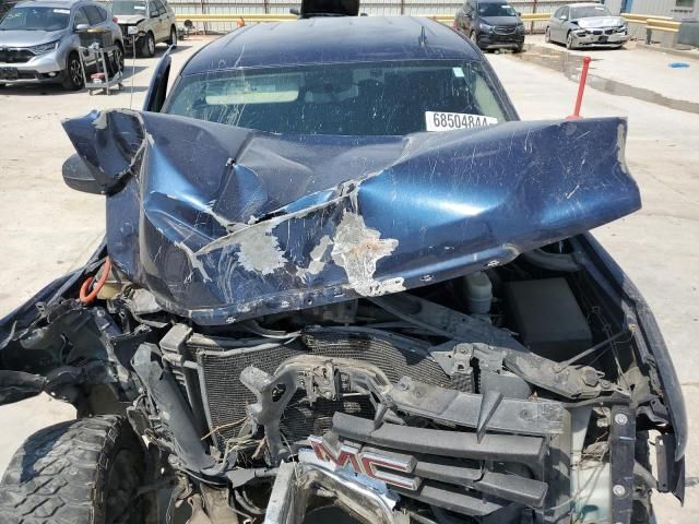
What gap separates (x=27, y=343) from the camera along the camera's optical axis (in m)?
2.09

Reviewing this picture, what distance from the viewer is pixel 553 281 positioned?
2.24 metres

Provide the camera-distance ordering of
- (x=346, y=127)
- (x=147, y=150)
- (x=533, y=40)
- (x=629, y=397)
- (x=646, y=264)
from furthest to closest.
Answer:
(x=533, y=40) → (x=646, y=264) → (x=346, y=127) → (x=147, y=150) → (x=629, y=397)

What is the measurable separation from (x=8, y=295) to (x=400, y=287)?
151 inches

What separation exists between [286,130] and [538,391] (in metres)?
1.64

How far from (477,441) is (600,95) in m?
11.9

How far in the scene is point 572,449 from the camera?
5.99 feet

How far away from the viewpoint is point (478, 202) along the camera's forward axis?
65.3 inches

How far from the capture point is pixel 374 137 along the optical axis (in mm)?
2408

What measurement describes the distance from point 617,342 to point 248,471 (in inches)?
51.7

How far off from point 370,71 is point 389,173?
1.39 m

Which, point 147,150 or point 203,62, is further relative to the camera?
point 203,62

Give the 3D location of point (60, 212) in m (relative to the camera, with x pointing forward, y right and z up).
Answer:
(6.11, -2.92, 0.50)

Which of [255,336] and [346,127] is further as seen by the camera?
[346,127]

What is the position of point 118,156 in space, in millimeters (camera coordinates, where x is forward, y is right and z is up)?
(2221, -849, 387)

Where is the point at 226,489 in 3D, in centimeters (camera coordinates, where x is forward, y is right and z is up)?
(212, -43, -80)

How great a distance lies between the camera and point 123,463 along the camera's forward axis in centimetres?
229

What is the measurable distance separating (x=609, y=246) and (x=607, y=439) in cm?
371

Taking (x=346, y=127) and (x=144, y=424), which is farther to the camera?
(x=346, y=127)

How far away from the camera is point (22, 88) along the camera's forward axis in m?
12.7

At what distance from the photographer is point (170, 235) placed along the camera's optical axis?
1.82 meters

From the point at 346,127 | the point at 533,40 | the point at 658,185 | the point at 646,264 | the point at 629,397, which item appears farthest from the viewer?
the point at 533,40

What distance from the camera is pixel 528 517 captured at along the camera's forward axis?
1.76 meters
